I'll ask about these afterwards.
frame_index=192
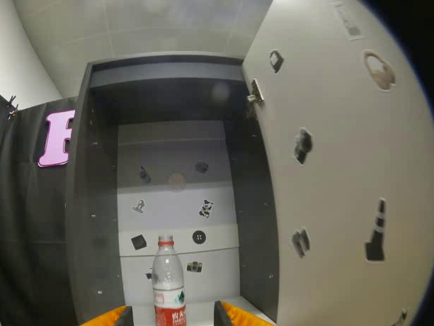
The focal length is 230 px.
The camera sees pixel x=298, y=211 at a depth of 12.4 inches.
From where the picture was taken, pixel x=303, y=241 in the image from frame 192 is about 11.5 inches away.
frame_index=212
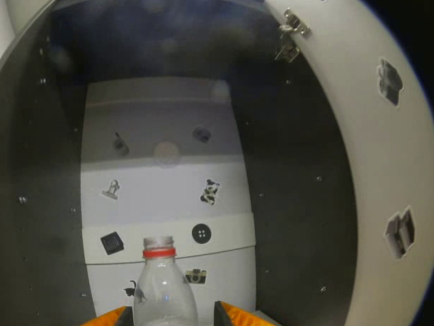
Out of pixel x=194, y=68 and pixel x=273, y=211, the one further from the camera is pixel x=194, y=68.
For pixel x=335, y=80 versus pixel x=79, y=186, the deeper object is pixel x=79, y=186.
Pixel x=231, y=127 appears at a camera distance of 19.7 inches.
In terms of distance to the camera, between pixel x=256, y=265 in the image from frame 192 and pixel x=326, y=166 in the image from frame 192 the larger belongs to pixel x=256, y=265 in the image from frame 192.
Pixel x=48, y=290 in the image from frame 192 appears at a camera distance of 20.7 inches.
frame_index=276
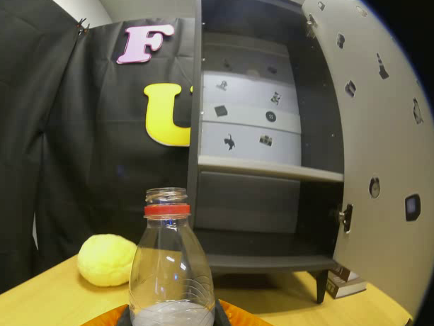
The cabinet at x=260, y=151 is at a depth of 28.7 inches.
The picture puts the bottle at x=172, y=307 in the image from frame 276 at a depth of 3.9 inches.
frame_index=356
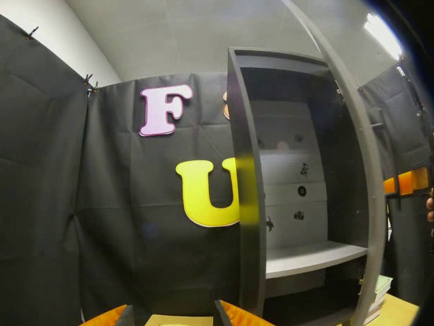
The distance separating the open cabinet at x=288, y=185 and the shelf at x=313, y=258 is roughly 13.5 inches.
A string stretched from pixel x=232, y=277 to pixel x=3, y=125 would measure 45.4 inches.
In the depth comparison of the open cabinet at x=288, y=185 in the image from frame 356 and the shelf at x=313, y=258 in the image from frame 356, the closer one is the shelf.
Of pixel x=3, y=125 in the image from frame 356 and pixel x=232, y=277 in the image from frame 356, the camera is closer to pixel x=3, y=125 in the image from frame 356.
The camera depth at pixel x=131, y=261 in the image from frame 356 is 32.6 inches.
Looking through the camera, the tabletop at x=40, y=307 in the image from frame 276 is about 9.9 inches away.
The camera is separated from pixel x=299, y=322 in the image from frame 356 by 18.1 inches.
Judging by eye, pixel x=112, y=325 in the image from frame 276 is 3.5 inches from the camera.
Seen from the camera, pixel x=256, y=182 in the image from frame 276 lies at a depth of 27.7 inches.
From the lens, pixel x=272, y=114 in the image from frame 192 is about 15.1 inches away.
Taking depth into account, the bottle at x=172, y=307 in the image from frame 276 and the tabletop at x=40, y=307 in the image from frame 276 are 16.5 inches apart.
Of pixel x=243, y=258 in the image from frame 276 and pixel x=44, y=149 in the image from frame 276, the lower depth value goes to pixel x=243, y=258 in the image from frame 276.
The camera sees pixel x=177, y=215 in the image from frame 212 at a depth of 16.3 inches.
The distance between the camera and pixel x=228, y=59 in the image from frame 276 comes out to 28.9 inches.
